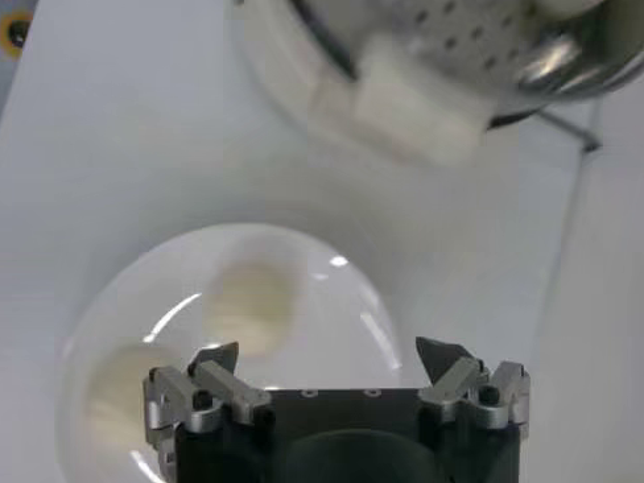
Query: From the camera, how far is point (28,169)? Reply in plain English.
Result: Measured from the camera, point (28,169) is 13.6 inches away.
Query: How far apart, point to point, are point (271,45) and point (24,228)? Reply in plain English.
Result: The Euclidean distance from point (271,45) to point (24,228) measures 9.8 inches.
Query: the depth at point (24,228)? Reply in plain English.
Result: Point (24,228) is at a depth of 13.6 inches.
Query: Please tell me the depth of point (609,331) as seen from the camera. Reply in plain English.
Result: Measured from the camera, point (609,331) is 21.1 inches away.
